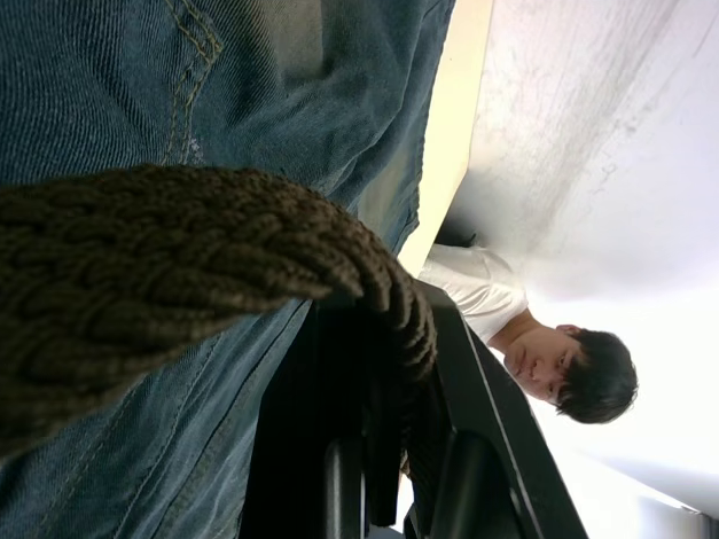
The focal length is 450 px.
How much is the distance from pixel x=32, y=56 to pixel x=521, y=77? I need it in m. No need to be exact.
0.69 meters
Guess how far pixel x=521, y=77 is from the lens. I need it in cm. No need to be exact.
67 centimeters
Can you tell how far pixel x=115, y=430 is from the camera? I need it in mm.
155 millimeters
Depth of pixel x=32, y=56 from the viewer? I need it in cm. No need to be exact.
10 centimeters
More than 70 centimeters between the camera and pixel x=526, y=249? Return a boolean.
True
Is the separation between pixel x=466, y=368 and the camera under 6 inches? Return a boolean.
True
